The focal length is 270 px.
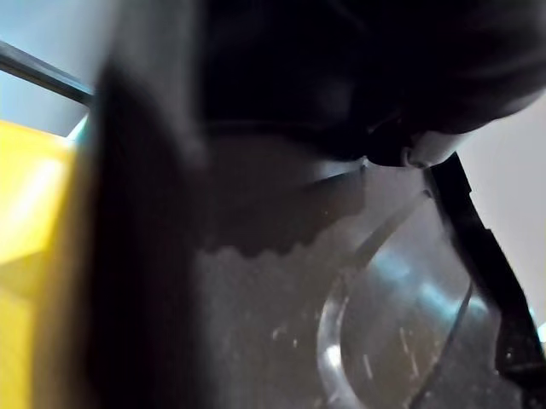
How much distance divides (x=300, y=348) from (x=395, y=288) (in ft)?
0.203

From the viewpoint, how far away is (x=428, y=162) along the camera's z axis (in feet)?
0.269

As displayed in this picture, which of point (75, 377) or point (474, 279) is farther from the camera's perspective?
point (474, 279)

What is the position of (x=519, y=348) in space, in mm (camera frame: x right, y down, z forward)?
(118, 63, 129)

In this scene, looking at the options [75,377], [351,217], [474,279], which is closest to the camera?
[75,377]

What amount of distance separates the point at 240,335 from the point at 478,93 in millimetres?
79

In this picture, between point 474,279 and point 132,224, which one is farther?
point 474,279

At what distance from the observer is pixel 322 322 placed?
3.42 inches

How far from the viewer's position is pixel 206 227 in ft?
0.249

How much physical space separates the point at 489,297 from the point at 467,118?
0.159 meters

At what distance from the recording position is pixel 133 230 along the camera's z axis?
2.79 inches

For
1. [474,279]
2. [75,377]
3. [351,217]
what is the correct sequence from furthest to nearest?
[474,279]
[351,217]
[75,377]

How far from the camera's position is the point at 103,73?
6.8cm

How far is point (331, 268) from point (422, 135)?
0.054 metres

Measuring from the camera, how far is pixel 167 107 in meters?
0.069

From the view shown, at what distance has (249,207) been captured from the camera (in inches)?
3.88

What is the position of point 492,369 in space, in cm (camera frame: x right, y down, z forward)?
(9.8, 6.9, 12.0)

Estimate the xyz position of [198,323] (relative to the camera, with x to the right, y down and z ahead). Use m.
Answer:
(-0.020, 0.026, 0.065)

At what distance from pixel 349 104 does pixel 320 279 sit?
5.8 centimetres

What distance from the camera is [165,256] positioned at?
0.069m

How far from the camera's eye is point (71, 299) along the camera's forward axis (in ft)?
0.227

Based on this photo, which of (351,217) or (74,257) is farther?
(351,217)

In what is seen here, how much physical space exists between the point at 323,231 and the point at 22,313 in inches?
3.67
